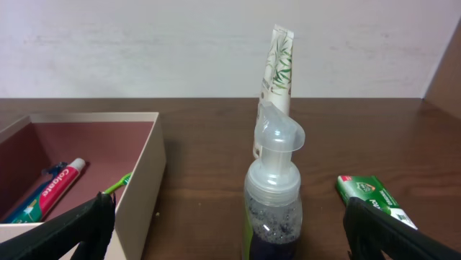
the pump bottle at <274, 195> depth along approach from the jaw tips:
57 mm
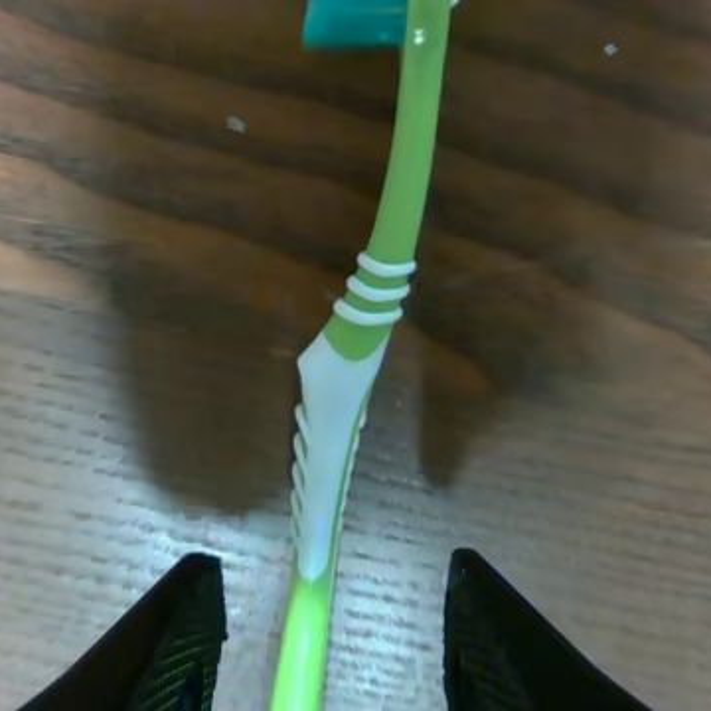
the green toothbrush at <360, 338> depth along approach from the jaw tips:
12 mm
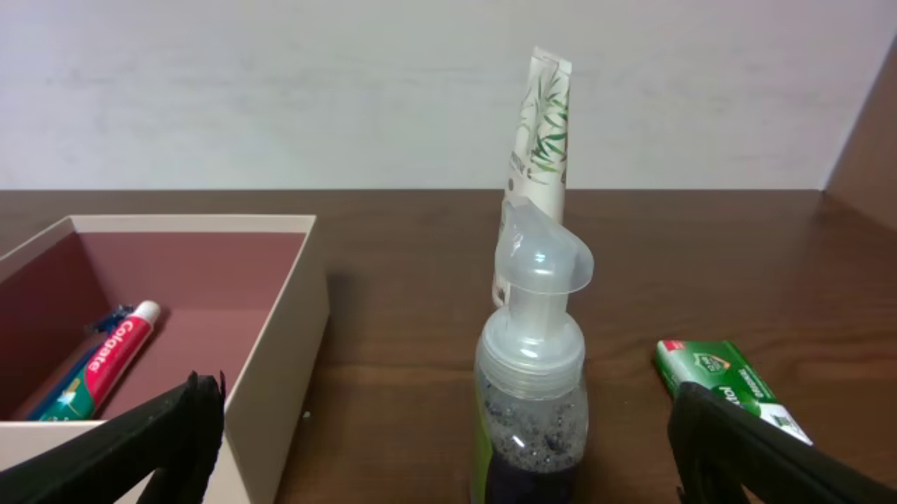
the toothpaste at <104, 356> depth along approach from the jaw tips:
180 mm
